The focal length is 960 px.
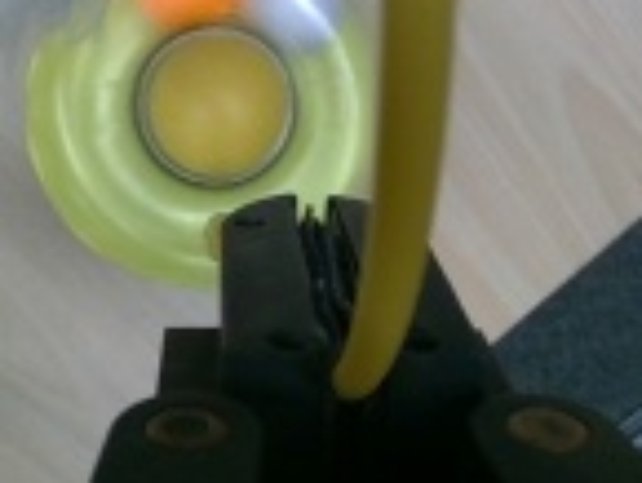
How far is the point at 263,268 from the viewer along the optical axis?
0.332 ft

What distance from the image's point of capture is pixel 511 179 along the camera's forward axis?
334 millimetres

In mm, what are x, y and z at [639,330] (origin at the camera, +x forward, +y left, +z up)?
(1128, -357, -99)

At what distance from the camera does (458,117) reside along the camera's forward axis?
322 mm

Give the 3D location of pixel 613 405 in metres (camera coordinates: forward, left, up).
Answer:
(1.150, -0.333, -0.188)

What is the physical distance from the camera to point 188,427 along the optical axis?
0.247ft

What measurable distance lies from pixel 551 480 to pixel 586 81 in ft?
0.91

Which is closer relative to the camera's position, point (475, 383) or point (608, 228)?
point (475, 383)

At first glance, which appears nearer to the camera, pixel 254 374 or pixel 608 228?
pixel 254 374

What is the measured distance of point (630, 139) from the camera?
338mm

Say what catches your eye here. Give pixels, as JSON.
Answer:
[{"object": "round yellow toy dish", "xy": [121, 188]}, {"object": "thin yellow wand", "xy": [400, 64]}]

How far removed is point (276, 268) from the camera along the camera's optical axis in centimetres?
10.1

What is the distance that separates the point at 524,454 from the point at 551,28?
26.9cm

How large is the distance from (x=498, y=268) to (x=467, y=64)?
73mm

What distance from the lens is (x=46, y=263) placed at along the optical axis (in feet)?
1.01

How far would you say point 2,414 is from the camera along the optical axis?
1.061 ft
